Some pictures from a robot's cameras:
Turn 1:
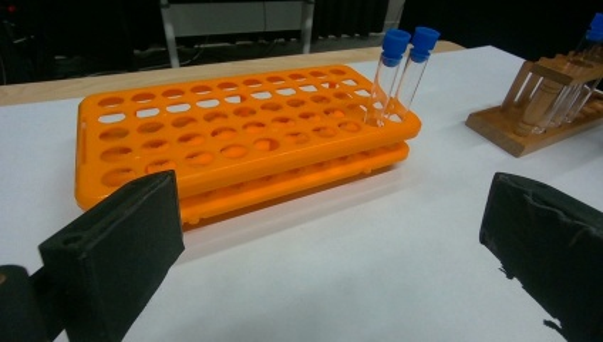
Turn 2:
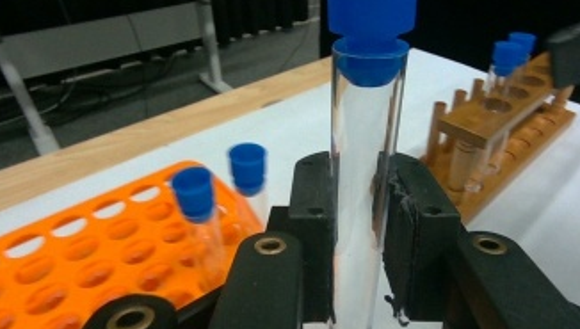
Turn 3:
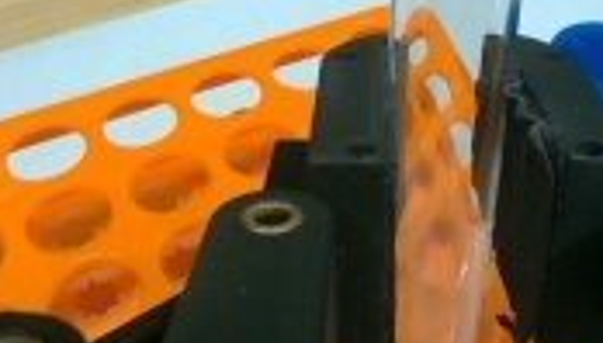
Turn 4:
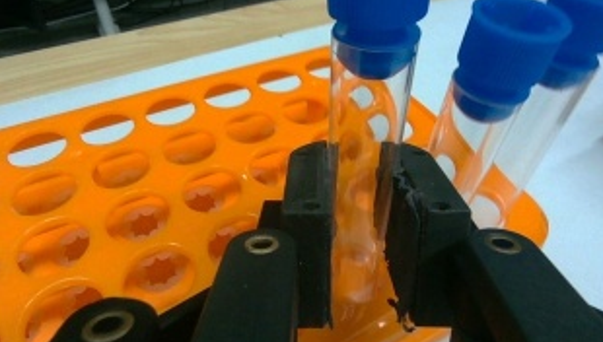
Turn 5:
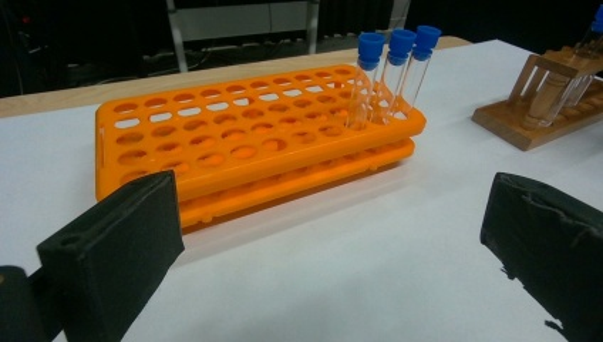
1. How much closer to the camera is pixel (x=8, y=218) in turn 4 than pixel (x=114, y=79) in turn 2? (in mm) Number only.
1882
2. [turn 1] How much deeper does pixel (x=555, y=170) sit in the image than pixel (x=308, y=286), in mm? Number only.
114
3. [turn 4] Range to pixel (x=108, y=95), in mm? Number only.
245
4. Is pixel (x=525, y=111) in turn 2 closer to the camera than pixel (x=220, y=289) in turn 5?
No
